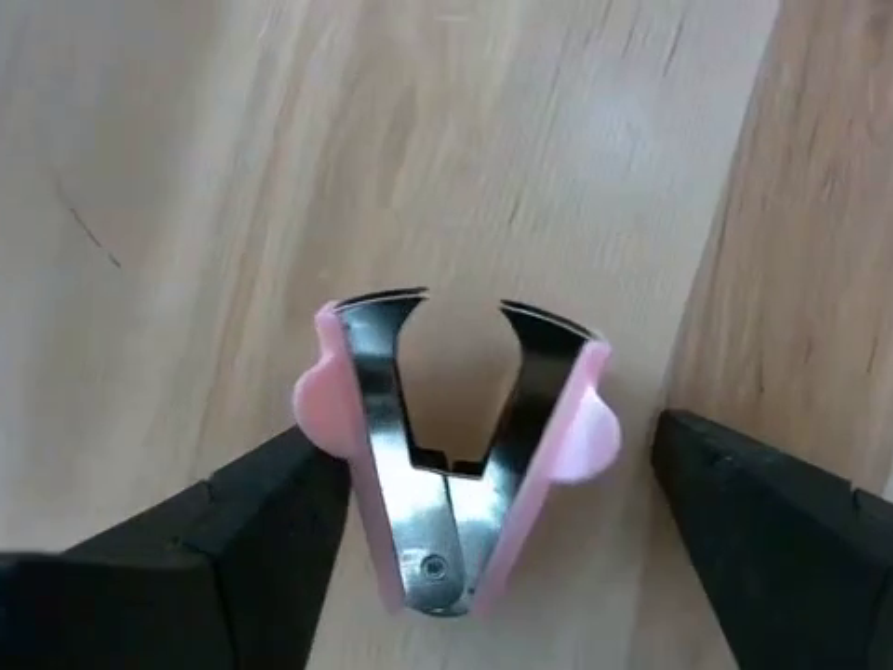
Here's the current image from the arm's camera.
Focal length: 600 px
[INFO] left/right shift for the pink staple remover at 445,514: Left: 1.2 cm.
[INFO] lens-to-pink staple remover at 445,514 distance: 8.3 cm.
